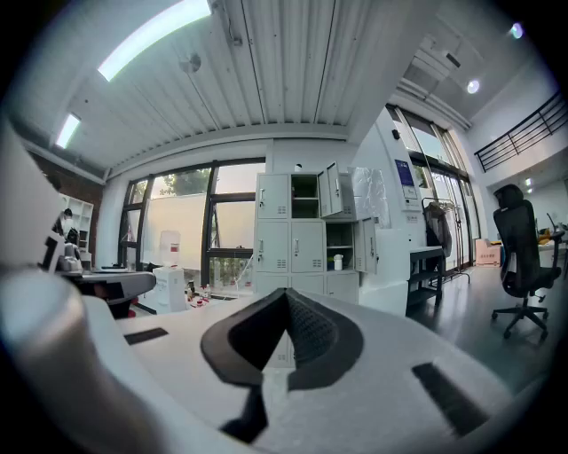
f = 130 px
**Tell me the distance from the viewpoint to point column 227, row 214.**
Depth: 6.5 ft.

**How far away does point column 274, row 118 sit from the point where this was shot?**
Roughly 5.4 ft from the viewpoint.

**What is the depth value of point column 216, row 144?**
I'd estimate 6.0 ft.

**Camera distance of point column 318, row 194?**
Roughly 3.9 ft.

